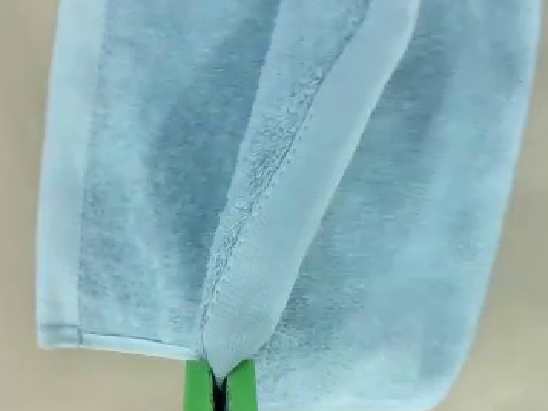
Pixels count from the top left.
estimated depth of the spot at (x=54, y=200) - 8.1in
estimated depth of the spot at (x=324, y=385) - 9.0in
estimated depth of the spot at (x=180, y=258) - 8.6in
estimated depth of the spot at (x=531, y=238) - 9.3in
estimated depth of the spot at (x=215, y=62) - 7.9in
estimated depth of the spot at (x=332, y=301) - 8.6in
